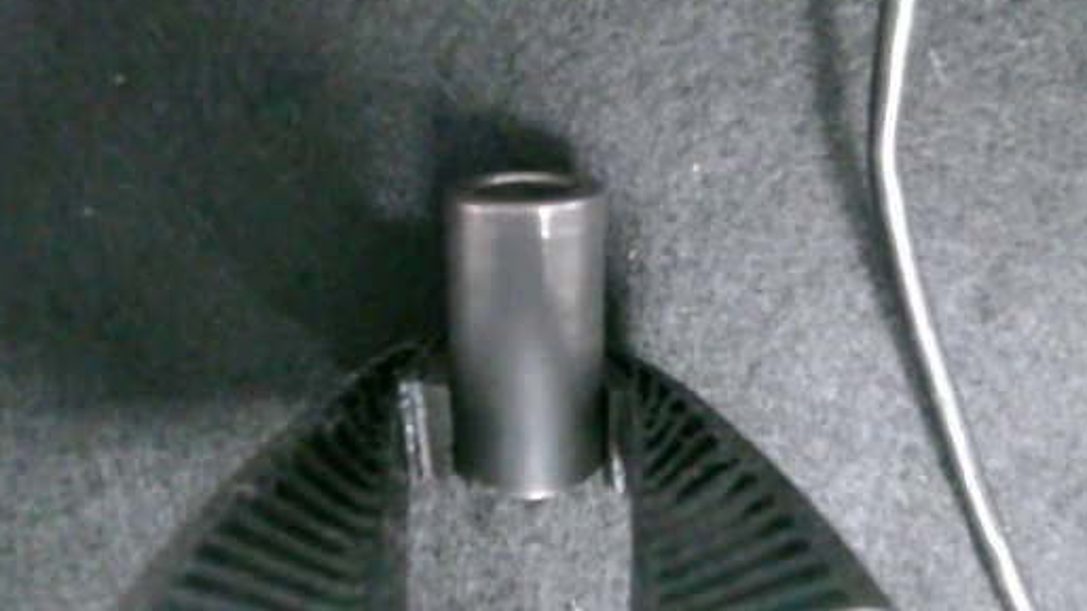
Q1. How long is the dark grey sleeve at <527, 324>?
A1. Best guess, 38 mm.

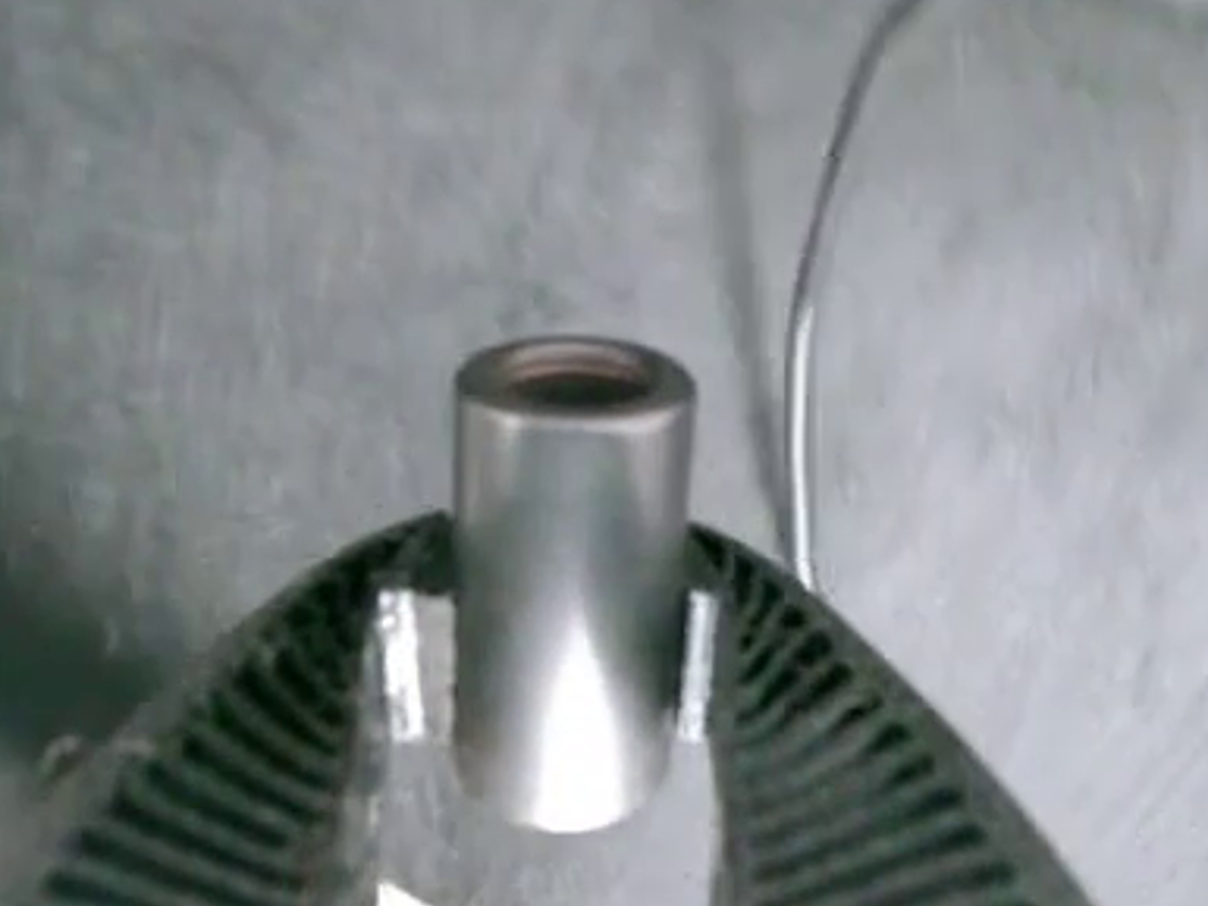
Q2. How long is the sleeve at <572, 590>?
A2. Best guess, 40 mm.

